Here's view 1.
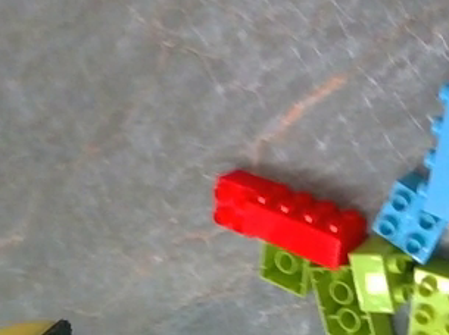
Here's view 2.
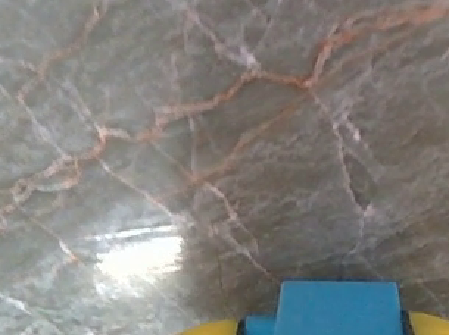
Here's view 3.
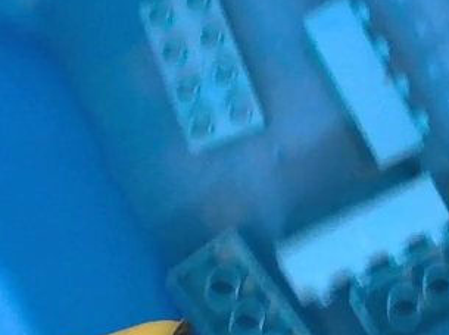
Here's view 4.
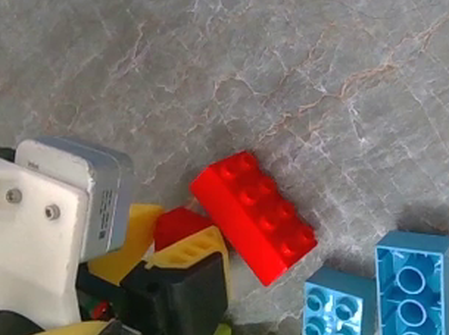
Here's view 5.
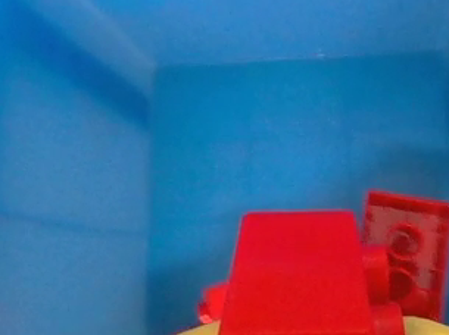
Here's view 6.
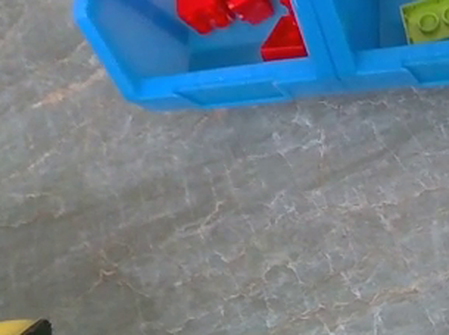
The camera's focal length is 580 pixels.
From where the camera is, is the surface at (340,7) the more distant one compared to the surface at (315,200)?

No.

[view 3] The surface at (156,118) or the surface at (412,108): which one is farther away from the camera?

The surface at (156,118).

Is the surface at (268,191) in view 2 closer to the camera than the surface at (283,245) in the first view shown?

Yes.

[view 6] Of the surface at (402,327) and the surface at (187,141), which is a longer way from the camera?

The surface at (187,141).

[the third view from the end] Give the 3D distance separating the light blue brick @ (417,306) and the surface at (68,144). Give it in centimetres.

Roughly 16.7 centimeters.

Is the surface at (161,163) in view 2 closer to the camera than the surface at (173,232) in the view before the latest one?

Yes.

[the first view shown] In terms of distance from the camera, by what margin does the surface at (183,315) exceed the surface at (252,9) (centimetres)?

Roughly 11.1 centimeters.

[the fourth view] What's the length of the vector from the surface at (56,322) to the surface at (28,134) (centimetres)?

Roughly 20.3 centimeters.

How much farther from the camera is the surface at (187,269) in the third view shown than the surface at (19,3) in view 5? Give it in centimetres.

7.1 centimeters.

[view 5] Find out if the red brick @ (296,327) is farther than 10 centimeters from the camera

No.

